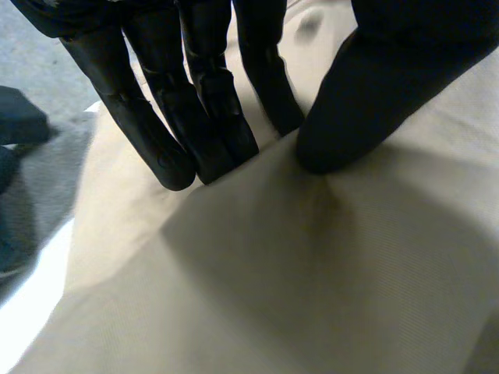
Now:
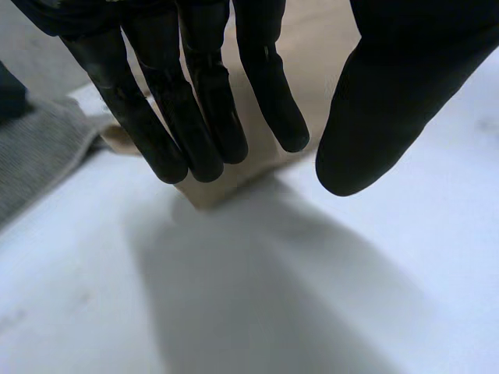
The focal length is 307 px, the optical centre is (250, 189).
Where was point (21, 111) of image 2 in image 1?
[46, 134]
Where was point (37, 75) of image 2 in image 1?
[64, 93]
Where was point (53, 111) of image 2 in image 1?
[74, 131]
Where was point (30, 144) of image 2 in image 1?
[60, 165]
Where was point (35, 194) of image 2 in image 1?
[70, 210]
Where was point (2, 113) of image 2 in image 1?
[33, 141]
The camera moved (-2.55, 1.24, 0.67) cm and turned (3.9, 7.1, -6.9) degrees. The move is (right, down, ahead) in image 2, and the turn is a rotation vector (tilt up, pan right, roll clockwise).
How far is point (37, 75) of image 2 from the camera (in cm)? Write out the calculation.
In image 1: (64, 93)
Lens distortion: small
With the camera's turn undone = (64, 93) rotated by (-3.9, -7.1, 6.9) degrees = (26, 83)
Shift in x = 26 - 37 = -11 px
Pixels from centre = 26 - 250 = -224 px
Depth = (focal length * move right - pixels from centre * move ahead) / shift = (307 * (-2.55) - (-224) * 0.67) / (-11) = (-782.85 - (-150.08)) / (-11) = -632.77 / (-11) = 57.5 cm
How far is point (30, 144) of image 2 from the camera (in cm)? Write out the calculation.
In image 1: (60, 165)
Lens distortion: small
With the camera's turn undone = (60, 165) rotated by (-3.9, -7.1, 6.9) degrees = (8, 158)
Shift in x = 8 - 30 = -22 px
Pixels from centre = 8 - 250 = -242 px
Depth = (focal length * move right - pixels from centre * move ahead) / shift = (307 * (-2.55) - (-242) * 0.67) / (-22) = (-782.85 - (-162.14)) / (-22) = -620.71 / (-22) = 28.2 cm
